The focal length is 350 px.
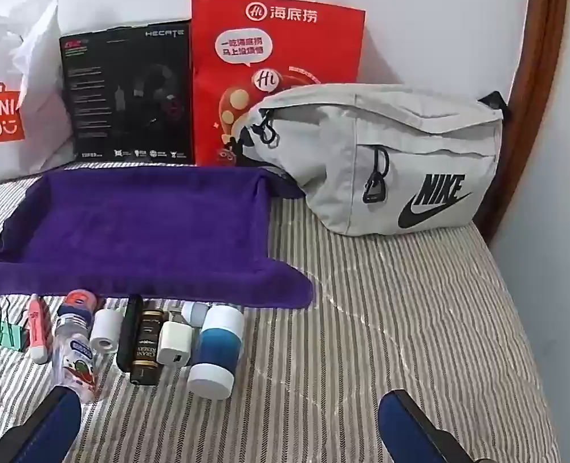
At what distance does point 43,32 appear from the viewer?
380 millimetres

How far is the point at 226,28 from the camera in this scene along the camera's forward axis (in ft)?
1.32

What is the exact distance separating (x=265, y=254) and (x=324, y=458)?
0.20m

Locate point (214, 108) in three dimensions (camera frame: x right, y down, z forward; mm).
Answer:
(-95, -179, 477)

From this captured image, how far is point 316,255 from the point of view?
41.4 centimetres

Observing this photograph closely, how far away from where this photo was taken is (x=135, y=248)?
14.94 inches

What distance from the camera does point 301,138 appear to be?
0.42m

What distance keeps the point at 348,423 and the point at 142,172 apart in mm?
407

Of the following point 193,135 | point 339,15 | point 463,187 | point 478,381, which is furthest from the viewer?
point 193,135

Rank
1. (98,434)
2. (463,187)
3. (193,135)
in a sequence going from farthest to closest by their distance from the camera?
(193,135) → (463,187) → (98,434)

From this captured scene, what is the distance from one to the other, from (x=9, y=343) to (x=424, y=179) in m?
0.50

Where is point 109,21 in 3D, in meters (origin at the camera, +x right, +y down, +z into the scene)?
(-0.265, -0.363, 0.452)

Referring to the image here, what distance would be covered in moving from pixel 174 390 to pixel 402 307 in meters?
0.25

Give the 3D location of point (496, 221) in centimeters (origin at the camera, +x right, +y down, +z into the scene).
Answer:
(44.3, -3.9, 64.1)

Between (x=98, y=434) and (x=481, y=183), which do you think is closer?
(x=98, y=434)

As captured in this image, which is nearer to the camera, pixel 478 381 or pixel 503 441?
pixel 503 441

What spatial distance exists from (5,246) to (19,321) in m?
0.11

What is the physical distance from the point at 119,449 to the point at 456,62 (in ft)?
2.38

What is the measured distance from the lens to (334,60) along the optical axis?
0.44 m

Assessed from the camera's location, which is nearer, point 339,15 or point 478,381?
point 478,381

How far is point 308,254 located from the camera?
1.356 feet

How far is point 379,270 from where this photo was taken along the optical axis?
0.41 m

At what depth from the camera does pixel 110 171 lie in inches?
17.91
